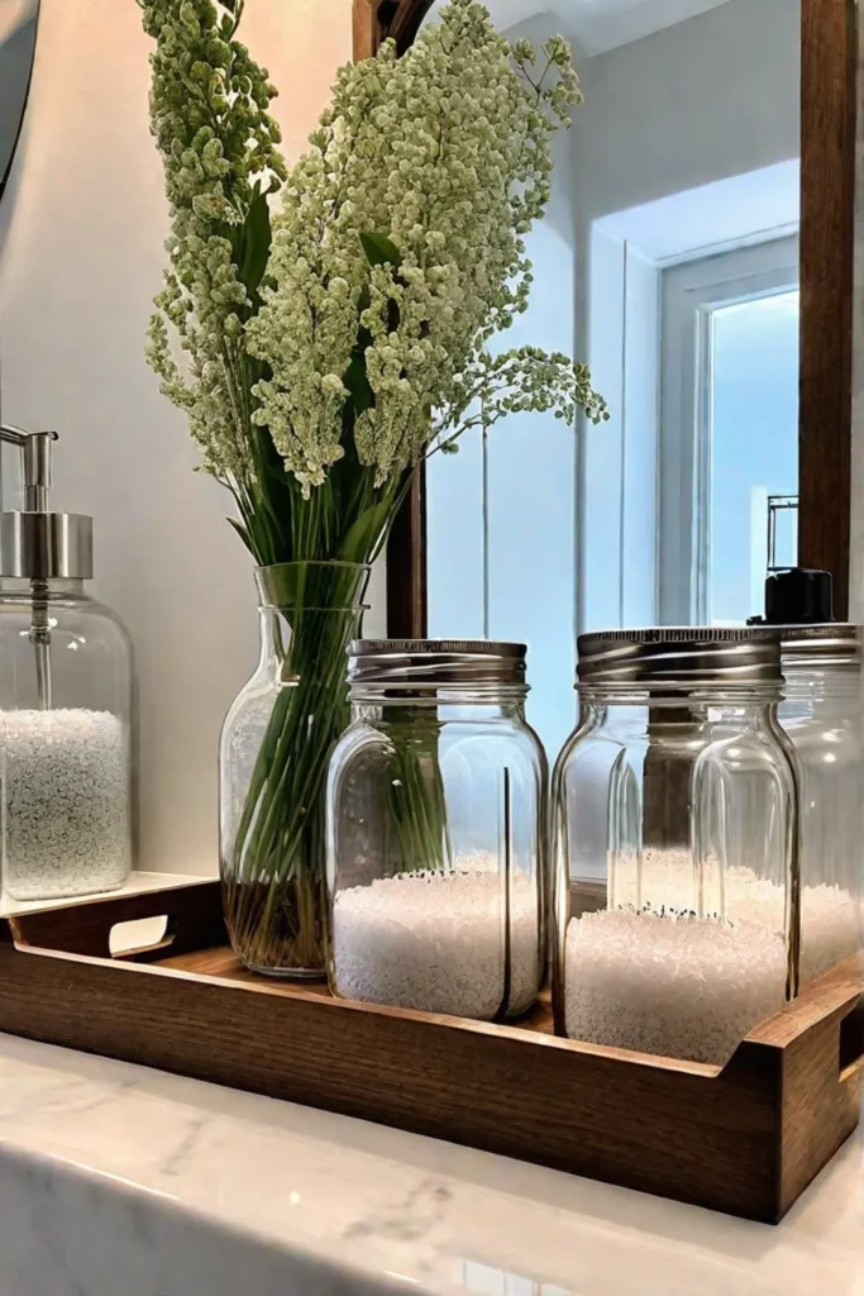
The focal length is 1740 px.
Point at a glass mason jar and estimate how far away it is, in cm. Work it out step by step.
Location: (677, 847)
Edge pixels: (668, 1053), (685, 633)
Size in pixels = √((685 - 668)² + (1053 - 633)²) = 420 px
Real size ≈ 15.4 cm
Depth = focal length · real size / size in pixels = 1740 · 15.4 / 420 = 63.8 cm
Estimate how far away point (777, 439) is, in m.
0.784
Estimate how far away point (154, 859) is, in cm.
108.0
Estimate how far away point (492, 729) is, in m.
0.702
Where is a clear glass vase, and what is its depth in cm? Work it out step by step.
Location: (285, 765)
Edge pixels: (262, 971), (309, 562)
Size in pixels = √((309 - 262)² + (971 - 562)²) = 412 px
Real size ≈ 18.4 cm
Depth = focal length · real size / size in pixels = 1740 · 18.4 / 412 = 77.7 cm
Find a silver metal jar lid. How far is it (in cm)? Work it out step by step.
Location: (679, 657)
Edge pixels: (581, 657), (777, 657)
Size in pixels = 777 - 581 = 196 px
Real size ≈ 7.0 cm
Depth = focal length · real size / size in pixels = 1740 · 7.0 / 196 = 62.1 cm
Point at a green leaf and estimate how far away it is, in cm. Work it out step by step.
Location: (256, 243)
Edge pixels: (252, 292), (261, 194)
Size in pixels = √((261 - 252)² + (292 - 194)²) = 98 px
Real size ≈ 4.5 cm
Depth = focal length · real size / size in pixels = 1740 · 4.5 / 98 = 79.9 cm
